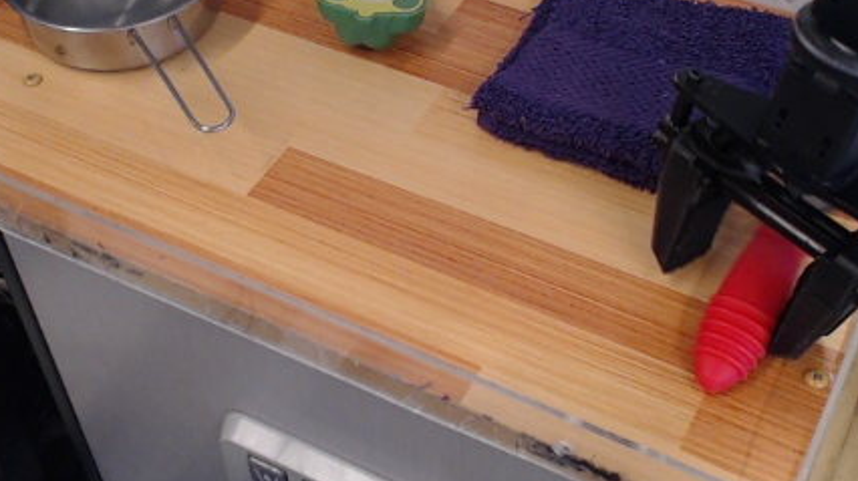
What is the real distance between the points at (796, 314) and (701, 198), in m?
0.050
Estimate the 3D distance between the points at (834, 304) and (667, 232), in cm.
6.6
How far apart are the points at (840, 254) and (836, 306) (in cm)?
1.7
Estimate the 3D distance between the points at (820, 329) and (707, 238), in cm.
6.3
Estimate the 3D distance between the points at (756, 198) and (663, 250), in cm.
4.2
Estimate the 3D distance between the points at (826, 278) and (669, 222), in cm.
6.2
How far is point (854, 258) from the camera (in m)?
0.374
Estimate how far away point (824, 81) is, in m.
0.361
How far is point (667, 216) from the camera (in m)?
0.423
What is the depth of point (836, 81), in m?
0.358
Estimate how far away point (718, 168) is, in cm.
40.9
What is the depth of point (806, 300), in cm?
38.7
